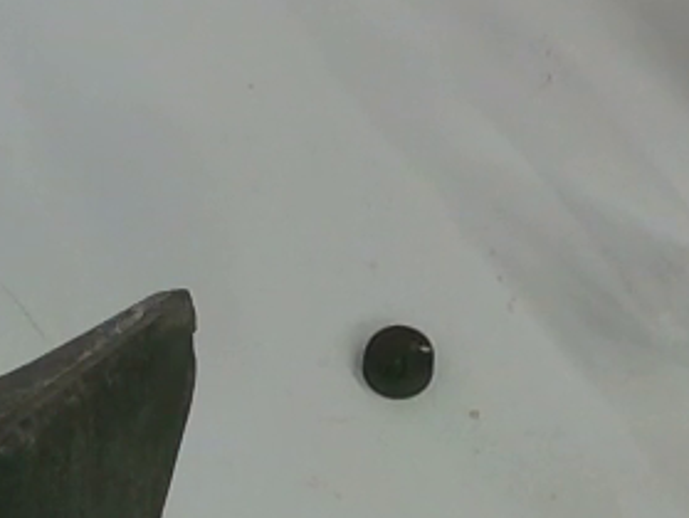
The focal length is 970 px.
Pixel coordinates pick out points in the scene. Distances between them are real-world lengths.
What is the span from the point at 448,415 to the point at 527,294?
7.2 cm

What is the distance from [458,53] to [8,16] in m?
0.244

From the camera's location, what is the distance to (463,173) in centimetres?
48.1

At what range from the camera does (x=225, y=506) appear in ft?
1.247

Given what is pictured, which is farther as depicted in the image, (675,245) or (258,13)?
(258,13)

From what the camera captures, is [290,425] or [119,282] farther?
[119,282]

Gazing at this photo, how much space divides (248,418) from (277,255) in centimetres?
8.2

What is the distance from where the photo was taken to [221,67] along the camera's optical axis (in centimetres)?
52.3

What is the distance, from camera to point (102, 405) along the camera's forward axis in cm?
12.2

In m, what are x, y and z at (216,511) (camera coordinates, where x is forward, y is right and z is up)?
(0.379, -0.047, -0.095)

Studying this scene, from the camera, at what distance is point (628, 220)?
465mm

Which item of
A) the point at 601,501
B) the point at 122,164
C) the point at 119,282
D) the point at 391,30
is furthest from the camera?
the point at 391,30

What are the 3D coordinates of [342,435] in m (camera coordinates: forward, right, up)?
(0.397, 0.000, -0.071)

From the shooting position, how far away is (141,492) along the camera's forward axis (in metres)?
0.136

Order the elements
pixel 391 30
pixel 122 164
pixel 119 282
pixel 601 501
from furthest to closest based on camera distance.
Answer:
pixel 391 30 > pixel 122 164 > pixel 119 282 > pixel 601 501

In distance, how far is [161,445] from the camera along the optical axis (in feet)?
0.471

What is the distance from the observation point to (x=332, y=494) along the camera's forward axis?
0.382 meters

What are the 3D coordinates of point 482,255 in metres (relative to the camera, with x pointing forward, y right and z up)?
(0.451, 0.065, 0.002)

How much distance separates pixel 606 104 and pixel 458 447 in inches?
8.75

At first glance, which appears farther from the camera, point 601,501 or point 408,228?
point 408,228

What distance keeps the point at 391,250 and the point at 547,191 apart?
0.087 metres

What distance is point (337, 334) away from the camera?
0.425 metres

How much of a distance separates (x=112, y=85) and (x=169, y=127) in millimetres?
42
